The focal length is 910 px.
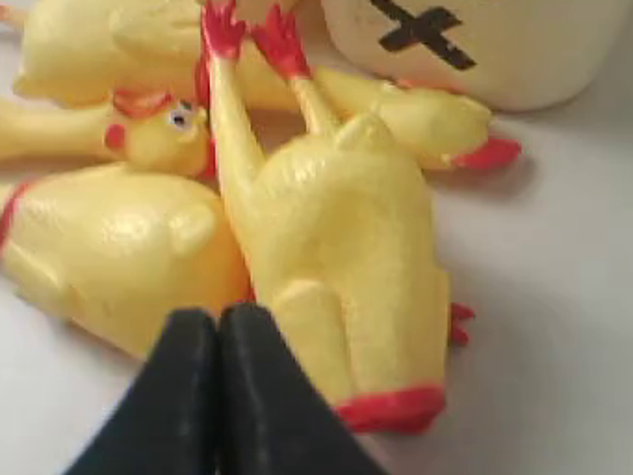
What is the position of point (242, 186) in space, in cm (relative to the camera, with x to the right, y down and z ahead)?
(-3.2, -2.2, 39.4)

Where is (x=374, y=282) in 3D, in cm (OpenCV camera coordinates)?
(2.2, 1.8, 36.9)

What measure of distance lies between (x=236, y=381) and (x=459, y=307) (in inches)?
13.40

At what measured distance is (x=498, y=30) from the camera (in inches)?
17.57

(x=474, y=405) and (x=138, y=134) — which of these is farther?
(x=138, y=134)

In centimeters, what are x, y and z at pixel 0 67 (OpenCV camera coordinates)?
(-20.8, -11.1, 58.1)

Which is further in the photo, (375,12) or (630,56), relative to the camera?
(630,56)

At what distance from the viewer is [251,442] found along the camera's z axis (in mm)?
88

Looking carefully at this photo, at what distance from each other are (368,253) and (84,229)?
133 mm

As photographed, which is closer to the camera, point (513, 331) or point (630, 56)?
point (513, 331)

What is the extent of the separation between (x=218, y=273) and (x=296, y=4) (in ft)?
0.77

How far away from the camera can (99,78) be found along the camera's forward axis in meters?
0.48

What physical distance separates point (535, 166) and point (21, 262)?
262mm

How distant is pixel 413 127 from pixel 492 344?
11.1 centimetres

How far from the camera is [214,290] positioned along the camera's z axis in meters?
0.41

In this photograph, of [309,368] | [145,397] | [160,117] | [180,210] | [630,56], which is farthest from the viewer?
[630,56]

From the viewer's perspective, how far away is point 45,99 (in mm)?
507

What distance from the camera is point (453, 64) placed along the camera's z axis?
0.48 metres

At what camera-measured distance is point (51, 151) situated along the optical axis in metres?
0.50

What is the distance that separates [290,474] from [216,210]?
33.3cm

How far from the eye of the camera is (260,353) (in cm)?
10.3

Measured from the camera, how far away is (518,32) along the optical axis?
0.44 metres

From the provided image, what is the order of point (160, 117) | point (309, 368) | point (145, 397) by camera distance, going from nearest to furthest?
point (145, 397), point (309, 368), point (160, 117)
